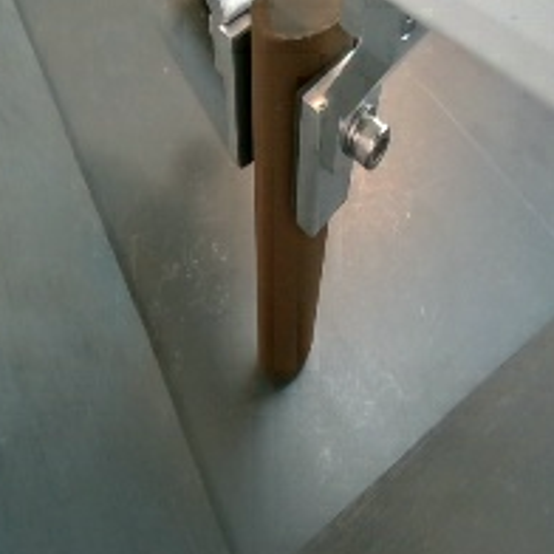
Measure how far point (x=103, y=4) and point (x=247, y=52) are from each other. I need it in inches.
11.4
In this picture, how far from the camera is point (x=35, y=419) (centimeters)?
16.4
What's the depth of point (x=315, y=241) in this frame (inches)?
6.9
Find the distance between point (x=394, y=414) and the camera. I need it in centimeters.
23.5
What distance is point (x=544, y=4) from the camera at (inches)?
2.4
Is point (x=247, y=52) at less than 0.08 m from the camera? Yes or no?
no
